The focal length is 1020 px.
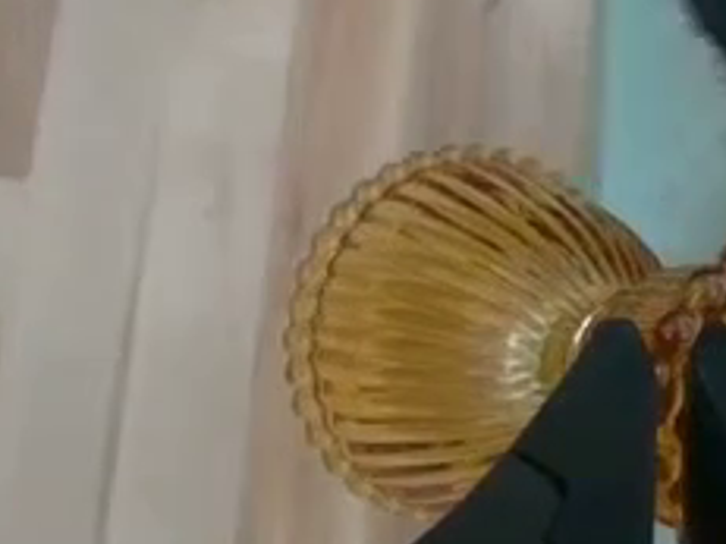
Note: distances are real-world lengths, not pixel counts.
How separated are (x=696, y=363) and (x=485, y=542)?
0.04m

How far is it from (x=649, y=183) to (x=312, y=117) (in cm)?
18.6

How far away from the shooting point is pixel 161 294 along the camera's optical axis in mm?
392

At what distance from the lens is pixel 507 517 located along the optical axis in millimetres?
66

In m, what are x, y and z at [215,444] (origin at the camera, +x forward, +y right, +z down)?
(0.385, -0.050, 0.061)

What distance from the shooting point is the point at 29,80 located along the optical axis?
403 millimetres

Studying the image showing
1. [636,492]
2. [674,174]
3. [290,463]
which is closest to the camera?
[636,492]

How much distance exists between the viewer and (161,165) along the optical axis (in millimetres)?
399

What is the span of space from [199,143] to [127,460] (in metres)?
0.12

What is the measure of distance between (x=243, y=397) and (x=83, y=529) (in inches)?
2.65

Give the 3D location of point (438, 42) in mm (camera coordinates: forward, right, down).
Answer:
(405, 31, -92)

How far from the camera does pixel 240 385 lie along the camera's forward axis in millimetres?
388

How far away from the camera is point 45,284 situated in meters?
0.39

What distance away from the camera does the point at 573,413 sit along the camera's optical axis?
0.08m

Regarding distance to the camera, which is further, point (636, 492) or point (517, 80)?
point (517, 80)

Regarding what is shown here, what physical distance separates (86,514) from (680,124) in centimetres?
25.0

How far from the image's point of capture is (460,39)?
1.331ft

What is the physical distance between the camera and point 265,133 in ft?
1.31

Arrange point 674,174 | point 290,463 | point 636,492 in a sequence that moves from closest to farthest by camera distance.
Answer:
point 636,492
point 674,174
point 290,463

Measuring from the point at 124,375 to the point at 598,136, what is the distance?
212mm

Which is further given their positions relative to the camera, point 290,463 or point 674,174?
point 290,463

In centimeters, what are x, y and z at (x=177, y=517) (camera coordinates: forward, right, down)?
(38.2, -6.2, 8.5)
